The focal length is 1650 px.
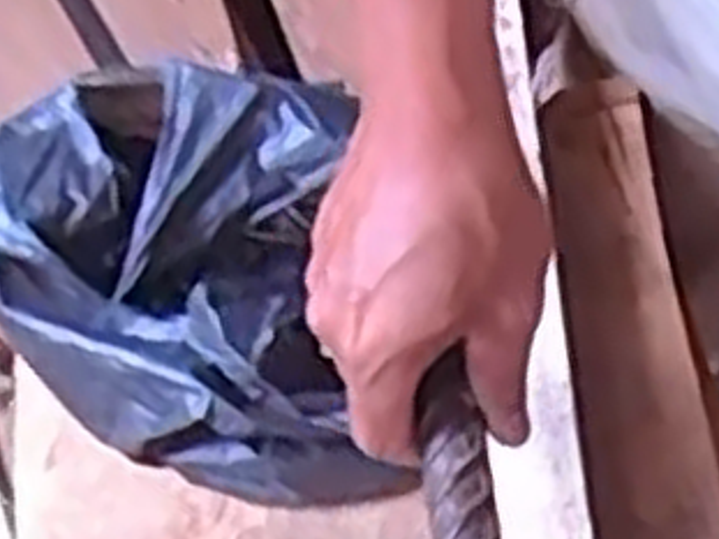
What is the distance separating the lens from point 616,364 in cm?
70.2

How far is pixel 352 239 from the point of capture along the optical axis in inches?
21.03

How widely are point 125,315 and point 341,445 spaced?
0.339ft

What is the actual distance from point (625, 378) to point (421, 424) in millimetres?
167

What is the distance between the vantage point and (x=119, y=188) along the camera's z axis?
694 mm

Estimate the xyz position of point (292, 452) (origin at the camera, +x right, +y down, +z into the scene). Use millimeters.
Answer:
(-27, 73, 666)

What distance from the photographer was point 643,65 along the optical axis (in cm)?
74.4

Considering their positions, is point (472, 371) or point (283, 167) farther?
point (283, 167)

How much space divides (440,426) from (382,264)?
0.201 feet

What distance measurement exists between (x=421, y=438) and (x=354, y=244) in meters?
0.072

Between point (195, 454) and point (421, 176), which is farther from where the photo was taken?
point (195, 454)

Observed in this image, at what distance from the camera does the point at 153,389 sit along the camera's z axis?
2.160 feet

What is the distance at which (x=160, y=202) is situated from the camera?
2.248 feet

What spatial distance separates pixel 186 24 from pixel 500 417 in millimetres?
823

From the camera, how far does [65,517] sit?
0.715 meters

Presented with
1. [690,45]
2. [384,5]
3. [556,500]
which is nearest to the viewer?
[384,5]

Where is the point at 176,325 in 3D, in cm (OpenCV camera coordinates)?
(-7.3, 2.3, 68.0)

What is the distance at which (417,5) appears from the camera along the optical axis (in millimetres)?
500

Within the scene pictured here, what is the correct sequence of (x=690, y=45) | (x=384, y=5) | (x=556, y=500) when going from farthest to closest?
1. (x=690, y=45)
2. (x=556, y=500)
3. (x=384, y=5)

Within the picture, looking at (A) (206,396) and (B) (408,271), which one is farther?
(A) (206,396)

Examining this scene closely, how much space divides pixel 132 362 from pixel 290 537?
101 mm

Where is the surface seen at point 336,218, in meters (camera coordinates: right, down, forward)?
(-0.007, -0.017, 0.543)

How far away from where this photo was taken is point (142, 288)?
681 millimetres
